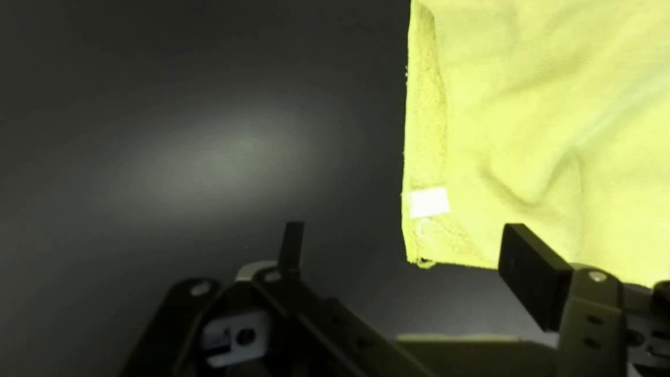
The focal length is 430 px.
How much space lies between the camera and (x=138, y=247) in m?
0.38

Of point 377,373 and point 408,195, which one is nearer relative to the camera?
point 377,373

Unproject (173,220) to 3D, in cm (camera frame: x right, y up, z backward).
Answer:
(-14.2, -2.8, -37.4)

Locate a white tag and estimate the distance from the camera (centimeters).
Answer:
[429, 203], 30.5 centimeters

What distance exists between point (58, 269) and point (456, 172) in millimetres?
354

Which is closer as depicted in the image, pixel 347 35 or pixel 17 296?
pixel 347 35

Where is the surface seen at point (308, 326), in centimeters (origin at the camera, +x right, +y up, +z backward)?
(-0.6, -2.9, -9.1)

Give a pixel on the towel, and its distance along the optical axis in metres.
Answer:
[592, 87], 0.252 metres

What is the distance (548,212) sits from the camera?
277 millimetres

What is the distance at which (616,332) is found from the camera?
91 mm

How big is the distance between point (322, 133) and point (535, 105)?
14.9cm

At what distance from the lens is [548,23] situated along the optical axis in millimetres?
262

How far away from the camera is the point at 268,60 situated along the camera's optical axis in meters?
0.34

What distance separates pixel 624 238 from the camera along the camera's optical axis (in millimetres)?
260

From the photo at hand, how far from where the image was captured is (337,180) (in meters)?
0.33

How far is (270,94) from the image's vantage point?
0.34 meters

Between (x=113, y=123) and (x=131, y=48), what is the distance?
0.07 m

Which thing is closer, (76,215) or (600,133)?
(600,133)

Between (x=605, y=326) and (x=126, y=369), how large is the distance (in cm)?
10.0
